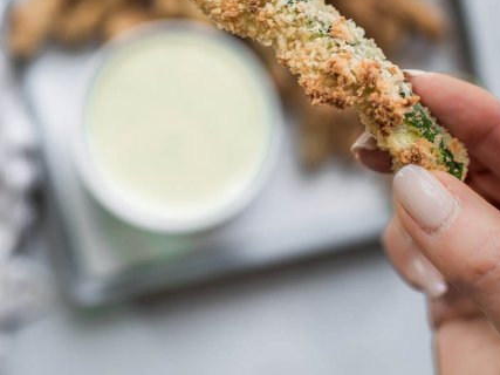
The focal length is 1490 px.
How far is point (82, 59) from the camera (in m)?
0.575
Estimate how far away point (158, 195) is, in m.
0.546
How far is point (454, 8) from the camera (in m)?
0.591
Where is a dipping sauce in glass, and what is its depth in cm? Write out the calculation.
Position in the image: (178, 127)
Opposite edges: (148, 227), (206, 31)
Size in pixels = √((206 − 148)² + (227 − 31)²) = 204 px
Actual size ≈ 7.5 cm
Distance = focal length × actual size / size in pixels = 1490 × 7.5 / 204 = 54.8 cm
